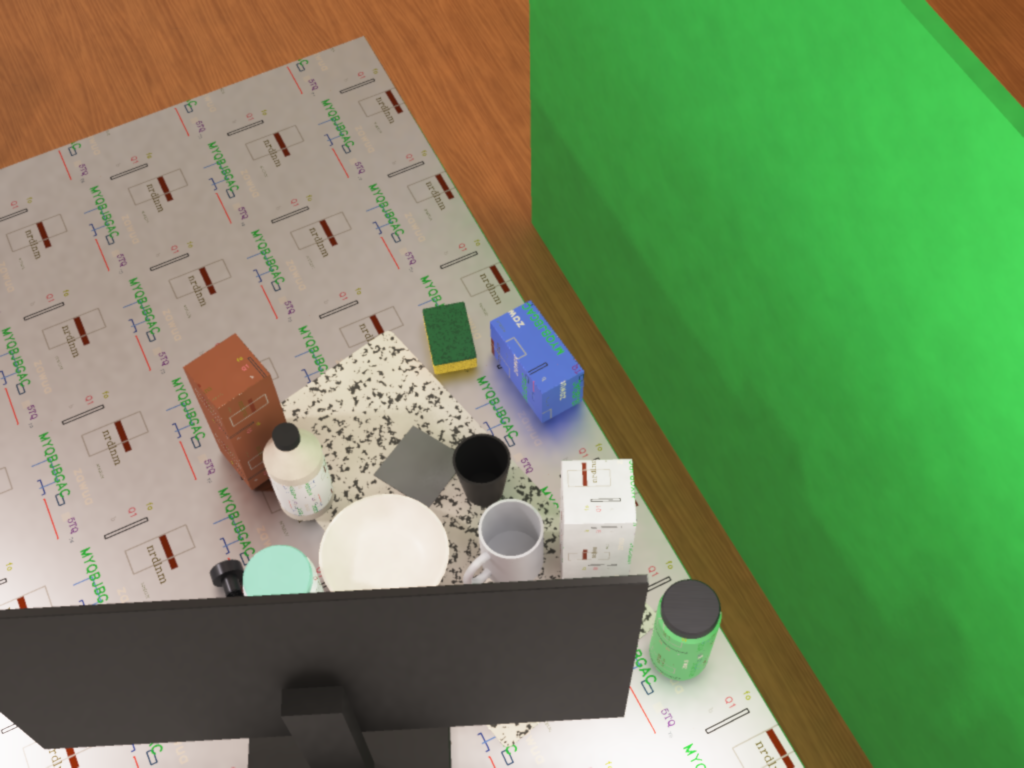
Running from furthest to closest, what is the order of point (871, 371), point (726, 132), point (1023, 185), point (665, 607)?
point (726, 132) > point (871, 371) > point (665, 607) > point (1023, 185)

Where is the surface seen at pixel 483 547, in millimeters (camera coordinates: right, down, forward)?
(-32, 182, 1498)

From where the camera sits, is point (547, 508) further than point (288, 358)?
No

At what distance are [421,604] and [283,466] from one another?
0.489 m

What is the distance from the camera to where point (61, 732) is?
1301mm

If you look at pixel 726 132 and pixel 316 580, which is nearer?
pixel 316 580

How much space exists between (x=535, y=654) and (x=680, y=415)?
3.711ft

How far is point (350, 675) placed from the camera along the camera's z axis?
1.197 m

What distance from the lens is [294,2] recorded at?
9.630ft

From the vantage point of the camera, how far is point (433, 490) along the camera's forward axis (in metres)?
1.618

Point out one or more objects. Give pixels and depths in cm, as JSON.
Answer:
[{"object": "tile", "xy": [418, 467], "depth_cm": 163.4}, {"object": "box", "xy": [537, 361], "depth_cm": 162.5}]

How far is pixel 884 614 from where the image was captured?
1.804 metres

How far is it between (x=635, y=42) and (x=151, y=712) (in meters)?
1.066

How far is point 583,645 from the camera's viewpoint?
1.159m

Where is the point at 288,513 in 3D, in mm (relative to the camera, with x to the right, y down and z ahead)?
(-266, 154, 1599)

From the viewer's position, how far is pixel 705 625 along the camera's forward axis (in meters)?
1.377

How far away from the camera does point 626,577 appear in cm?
104.4

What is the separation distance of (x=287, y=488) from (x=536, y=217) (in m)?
1.175
